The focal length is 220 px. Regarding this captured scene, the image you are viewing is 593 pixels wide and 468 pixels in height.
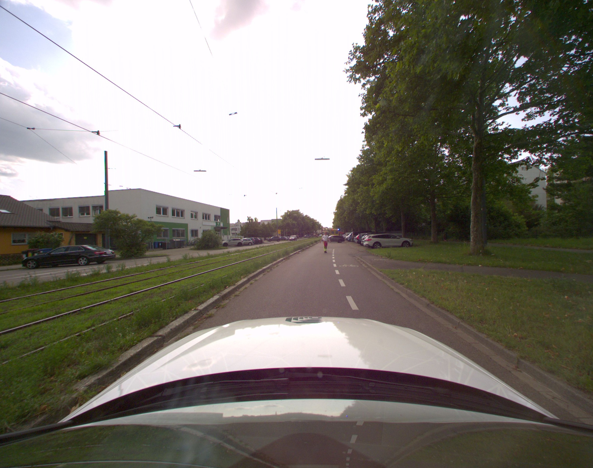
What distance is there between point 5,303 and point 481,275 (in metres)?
13.0

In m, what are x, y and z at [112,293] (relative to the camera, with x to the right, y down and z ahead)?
(-5.45, 1.73, 6.43)

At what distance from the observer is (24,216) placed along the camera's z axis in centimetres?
2456

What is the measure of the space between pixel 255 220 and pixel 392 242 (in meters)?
56.0

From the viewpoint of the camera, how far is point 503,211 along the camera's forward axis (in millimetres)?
25518

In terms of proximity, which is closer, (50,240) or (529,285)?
(529,285)

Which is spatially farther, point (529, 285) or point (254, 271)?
point (254, 271)

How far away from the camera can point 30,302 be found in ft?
18.6

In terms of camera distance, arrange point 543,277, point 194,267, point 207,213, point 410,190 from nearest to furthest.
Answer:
1. point 543,277
2. point 194,267
3. point 410,190
4. point 207,213

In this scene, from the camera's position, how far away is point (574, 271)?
6.94m

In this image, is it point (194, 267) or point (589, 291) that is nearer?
point (589, 291)

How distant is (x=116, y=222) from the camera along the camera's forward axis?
2083 centimetres

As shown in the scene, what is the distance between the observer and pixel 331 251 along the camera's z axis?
19.4m

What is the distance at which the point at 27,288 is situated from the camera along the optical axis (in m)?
7.12

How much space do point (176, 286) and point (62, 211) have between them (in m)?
45.2

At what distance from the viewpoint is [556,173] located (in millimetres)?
12978

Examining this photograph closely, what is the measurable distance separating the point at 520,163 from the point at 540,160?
0.78m

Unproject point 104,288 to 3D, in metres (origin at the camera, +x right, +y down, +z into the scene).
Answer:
(-6.51, 1.82, 7.36)

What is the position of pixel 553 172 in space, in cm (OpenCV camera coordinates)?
(1458, -343, 1277)

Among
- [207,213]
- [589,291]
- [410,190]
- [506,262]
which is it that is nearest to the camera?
[589,291]

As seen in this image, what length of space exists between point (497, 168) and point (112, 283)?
21743 millimetres

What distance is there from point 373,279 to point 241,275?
4.53m

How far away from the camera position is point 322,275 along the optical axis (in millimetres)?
8121
